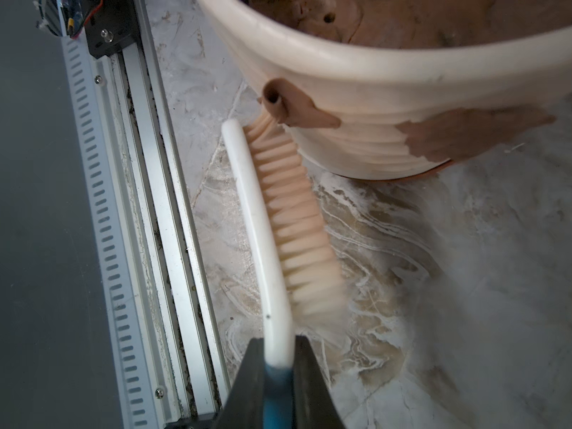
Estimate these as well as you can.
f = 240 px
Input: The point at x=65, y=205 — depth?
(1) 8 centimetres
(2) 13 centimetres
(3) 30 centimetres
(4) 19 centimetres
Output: 3
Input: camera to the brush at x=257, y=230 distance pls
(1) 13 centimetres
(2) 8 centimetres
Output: 2
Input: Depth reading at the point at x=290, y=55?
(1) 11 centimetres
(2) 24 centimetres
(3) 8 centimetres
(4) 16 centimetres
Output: 3
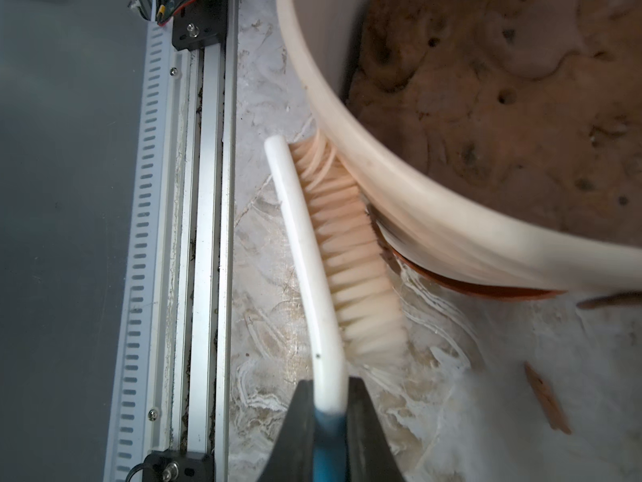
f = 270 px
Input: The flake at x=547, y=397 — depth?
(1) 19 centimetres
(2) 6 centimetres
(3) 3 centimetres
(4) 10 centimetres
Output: 1
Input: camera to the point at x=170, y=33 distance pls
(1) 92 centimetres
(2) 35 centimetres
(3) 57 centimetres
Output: 2
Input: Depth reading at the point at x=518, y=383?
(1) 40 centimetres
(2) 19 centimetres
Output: 2
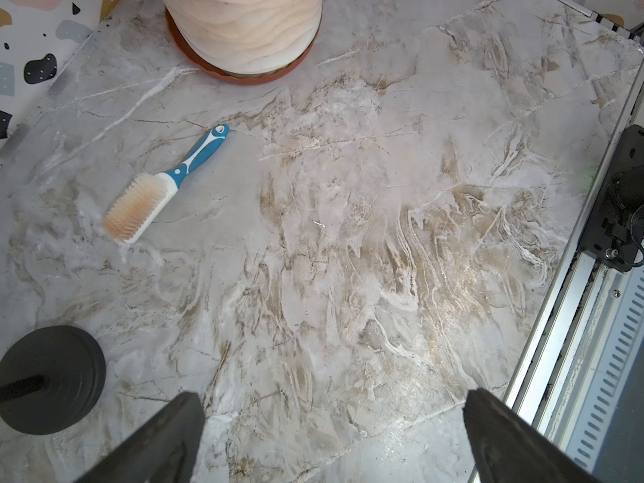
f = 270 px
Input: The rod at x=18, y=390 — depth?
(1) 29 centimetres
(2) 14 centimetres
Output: 1
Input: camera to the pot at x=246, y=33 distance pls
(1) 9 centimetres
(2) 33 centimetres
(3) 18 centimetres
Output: 2
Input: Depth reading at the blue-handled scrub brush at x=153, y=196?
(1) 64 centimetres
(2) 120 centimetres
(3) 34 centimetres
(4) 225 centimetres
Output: 3
